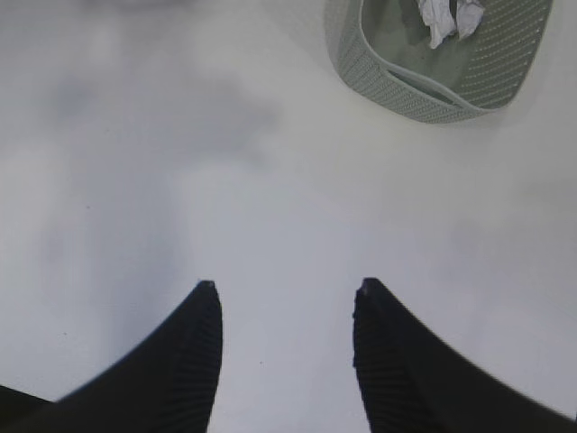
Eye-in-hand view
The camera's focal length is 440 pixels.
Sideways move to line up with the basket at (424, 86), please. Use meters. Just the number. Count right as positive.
0.114
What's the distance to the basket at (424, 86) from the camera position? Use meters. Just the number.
0.353
